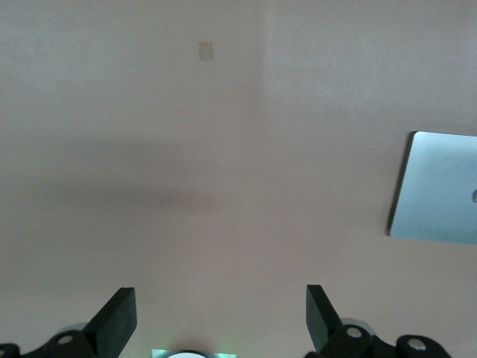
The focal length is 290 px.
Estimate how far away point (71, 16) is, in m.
0.47
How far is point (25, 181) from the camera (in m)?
0.54
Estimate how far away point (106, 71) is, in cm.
48.9
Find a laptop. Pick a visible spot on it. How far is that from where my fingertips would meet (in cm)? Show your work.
Where the fingertips would meet: at (222, 291), depth ≈ 16.4 cm
Laptop: at (434, 209), depth ≈ 55.6 cm
Forward = object depth - fingertip depth = 55.6 - 16.4 = 39.2 cm
Right of the fingertips ≈ 38.7 cm
Down from the fingertips ≈ -1.0 cm
Distance = √(forward² + right² + down²) = √(39.2² + 38.7² + (-1.0)²) = 55.1 cm
